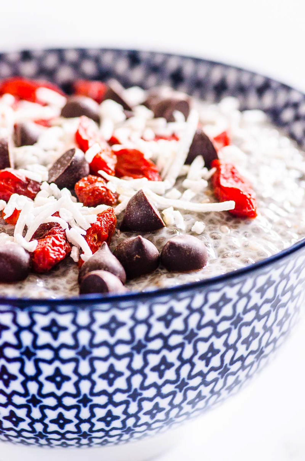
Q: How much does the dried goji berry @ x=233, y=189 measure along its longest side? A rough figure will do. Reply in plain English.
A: It measures roughly 17 mm.
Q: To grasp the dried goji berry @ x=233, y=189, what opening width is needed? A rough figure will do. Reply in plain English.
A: I'd say 8 mm.
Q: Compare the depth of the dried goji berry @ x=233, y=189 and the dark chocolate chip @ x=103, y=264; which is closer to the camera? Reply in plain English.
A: The dark chocolate chip sits closer.
